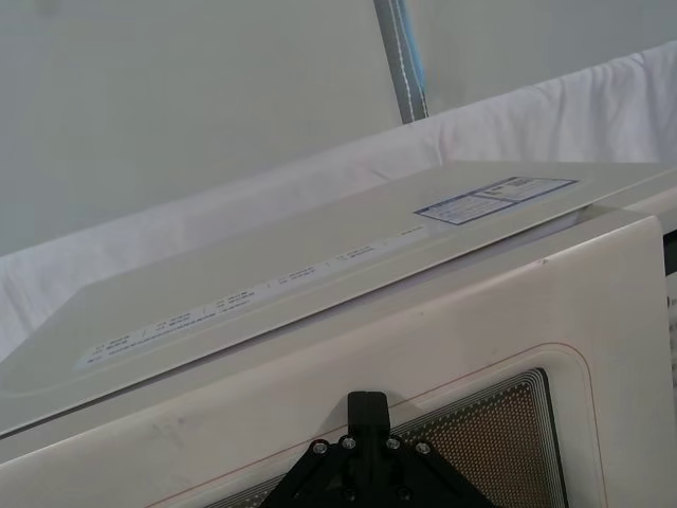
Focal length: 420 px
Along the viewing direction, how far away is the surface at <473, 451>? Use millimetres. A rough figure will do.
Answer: 194 millimetres
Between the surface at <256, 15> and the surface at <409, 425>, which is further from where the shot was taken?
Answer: the surface at <256, 15>
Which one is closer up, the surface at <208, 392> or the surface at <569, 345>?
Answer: the surface at <208, 392>
